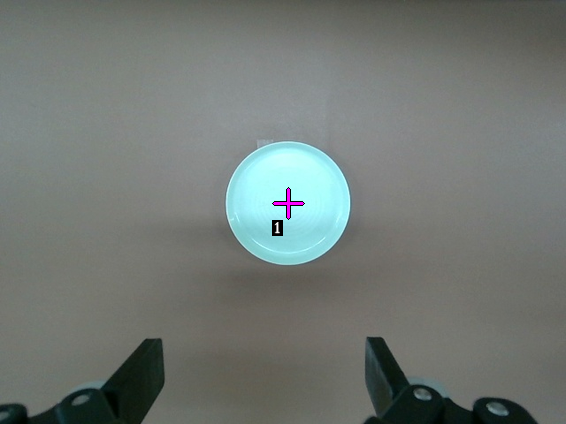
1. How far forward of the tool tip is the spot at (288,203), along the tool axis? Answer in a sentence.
Ignoring sideways offset, the spot at (288,203) is ahead of the fingertips along the tool axis by 14.4in.
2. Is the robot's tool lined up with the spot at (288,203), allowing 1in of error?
No
